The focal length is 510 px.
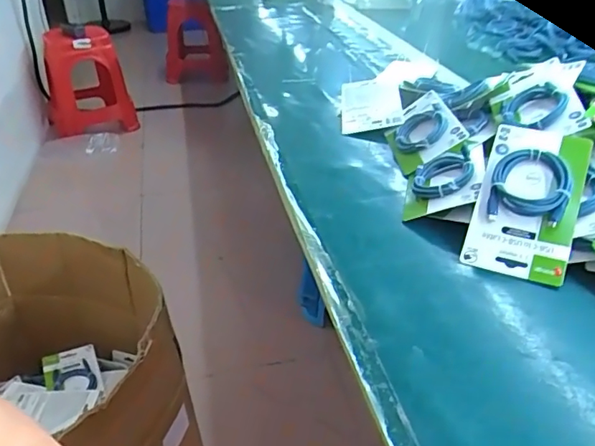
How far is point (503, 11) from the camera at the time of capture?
149.0cm

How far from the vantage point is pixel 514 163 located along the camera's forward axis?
57.3 centimetres

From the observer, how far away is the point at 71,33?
2.268 meters

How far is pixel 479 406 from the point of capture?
0.396 m

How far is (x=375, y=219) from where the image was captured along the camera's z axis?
617mm

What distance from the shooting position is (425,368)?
0.428 meters

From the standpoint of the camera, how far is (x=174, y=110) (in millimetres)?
2751

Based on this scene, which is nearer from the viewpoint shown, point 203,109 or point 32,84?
point 32,84

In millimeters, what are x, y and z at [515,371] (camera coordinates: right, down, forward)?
(180, 123, 425)

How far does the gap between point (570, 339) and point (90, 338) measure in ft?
3.120

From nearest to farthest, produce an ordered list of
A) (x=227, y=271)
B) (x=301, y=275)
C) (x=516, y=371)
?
(x=516, y=371) → (x=301, y=275) → (x=227, y=271)

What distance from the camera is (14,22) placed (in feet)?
7.217

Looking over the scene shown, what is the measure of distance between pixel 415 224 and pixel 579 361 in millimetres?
227

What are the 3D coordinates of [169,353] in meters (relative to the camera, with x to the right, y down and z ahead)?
(-0.212, 0.216, 0.844)

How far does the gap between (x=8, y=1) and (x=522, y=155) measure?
232.5 centimetres

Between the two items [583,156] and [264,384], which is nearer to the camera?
[583,156]

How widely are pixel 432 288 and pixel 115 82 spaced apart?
2187mm

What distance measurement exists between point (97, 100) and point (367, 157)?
7.430ft

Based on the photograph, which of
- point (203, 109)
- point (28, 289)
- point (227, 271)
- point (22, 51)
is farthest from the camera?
point (203, 109)

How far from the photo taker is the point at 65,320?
3.551ft

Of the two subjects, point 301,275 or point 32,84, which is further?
point 32,84

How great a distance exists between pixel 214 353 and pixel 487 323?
1.054 meters

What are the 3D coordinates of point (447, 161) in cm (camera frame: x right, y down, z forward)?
(19.4, -7.9, 66.4)
